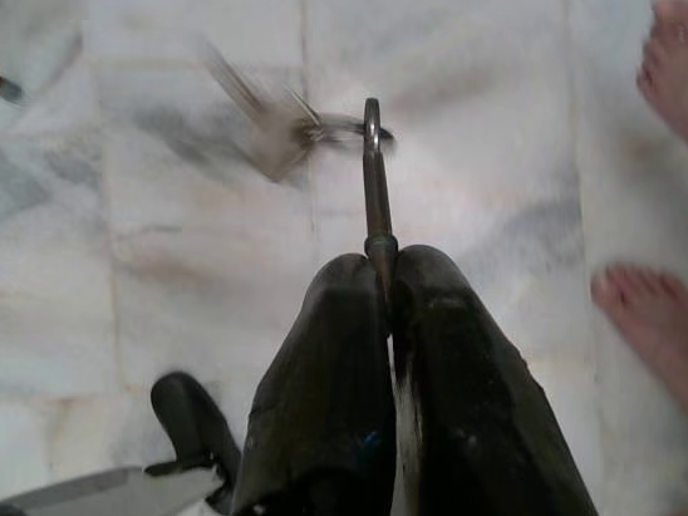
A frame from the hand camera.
camera-to-surface at <152, 368> distance: 664 mm
the surface at <594, 338> camera depth: 619 mm
distance camera to the surface at <497, 72>: 625 mm
point-to-point distance the surface at <152, 368>–the surface at <9, 296>: 230 mm
the surface at <127, 414> depth: 667 mm
camera range to the surface at <9, 296>: 689 mm
the surface at <527, 339> z distance from camera: 625 mm
the surface at <497, 72> to the surface at <527, 339> dist: 338 mm
